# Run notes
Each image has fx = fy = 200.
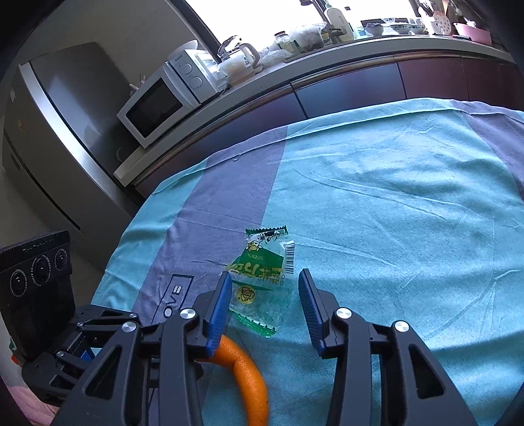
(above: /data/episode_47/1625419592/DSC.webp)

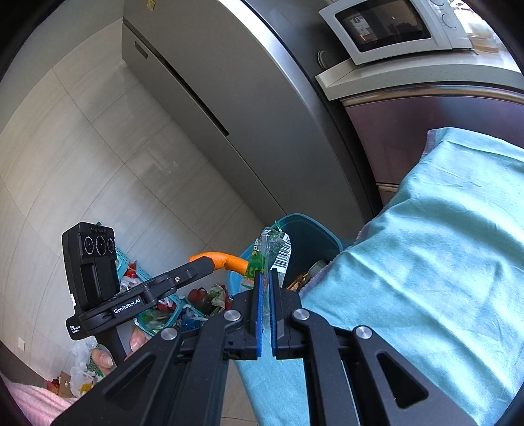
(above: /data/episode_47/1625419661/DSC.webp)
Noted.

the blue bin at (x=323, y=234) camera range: 32 cm.
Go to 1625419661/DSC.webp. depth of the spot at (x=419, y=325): 11 cm.
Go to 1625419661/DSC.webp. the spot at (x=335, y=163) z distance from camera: 60 cm.
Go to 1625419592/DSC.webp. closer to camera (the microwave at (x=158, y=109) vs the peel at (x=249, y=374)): The peel.
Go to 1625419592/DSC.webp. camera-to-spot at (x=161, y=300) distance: 19 cm.
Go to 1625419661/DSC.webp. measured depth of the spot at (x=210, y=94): 67 cm.
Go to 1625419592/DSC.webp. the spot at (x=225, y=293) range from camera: 10 cm.
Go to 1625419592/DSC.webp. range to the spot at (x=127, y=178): 70 cm.
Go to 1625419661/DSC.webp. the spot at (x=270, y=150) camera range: 77 cm.
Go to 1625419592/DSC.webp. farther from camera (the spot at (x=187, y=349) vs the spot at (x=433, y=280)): The spot at (x=433, y=280).
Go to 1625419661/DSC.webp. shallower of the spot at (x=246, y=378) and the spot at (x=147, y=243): The spot at (x=246, y=378).
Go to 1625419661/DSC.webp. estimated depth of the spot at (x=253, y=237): 157 cm.
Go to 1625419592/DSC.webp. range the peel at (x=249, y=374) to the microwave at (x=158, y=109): 94 cm.
